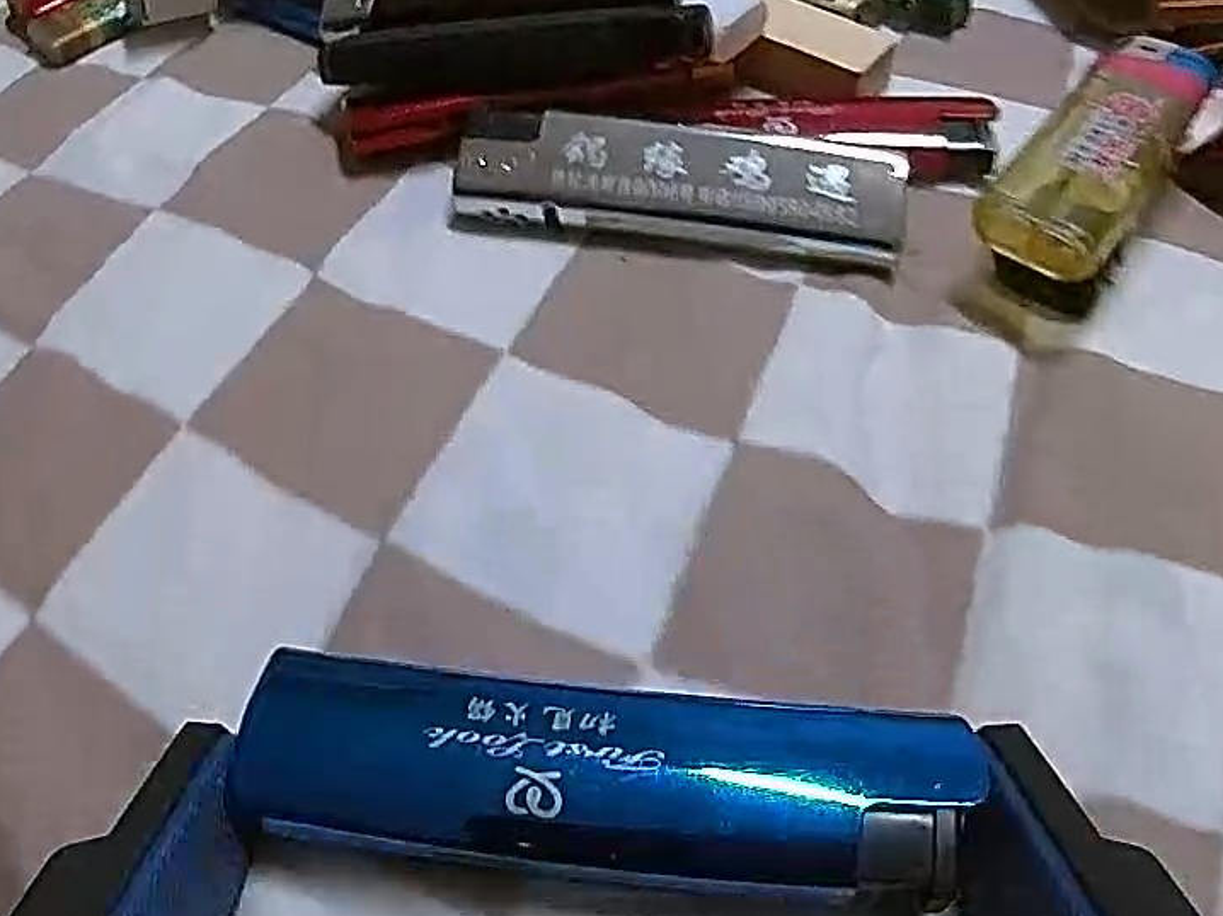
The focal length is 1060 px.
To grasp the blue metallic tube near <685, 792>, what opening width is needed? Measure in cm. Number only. 1.9
